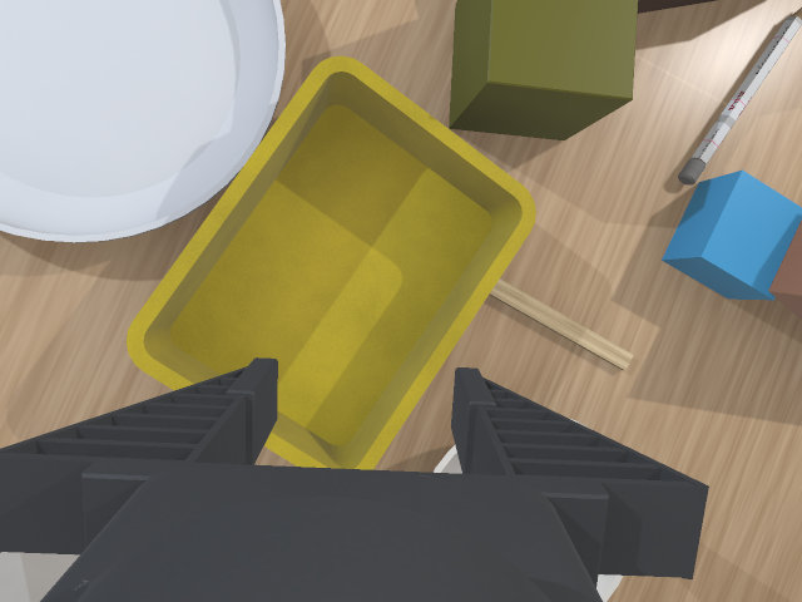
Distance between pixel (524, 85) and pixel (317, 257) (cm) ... 10.9
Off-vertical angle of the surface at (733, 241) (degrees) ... 90
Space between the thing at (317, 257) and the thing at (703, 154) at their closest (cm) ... 9.4
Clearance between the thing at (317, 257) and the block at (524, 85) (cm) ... 1.6
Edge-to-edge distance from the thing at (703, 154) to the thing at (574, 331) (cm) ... 8.8
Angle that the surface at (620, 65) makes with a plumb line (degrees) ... 90
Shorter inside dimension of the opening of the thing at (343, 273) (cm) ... 9.2
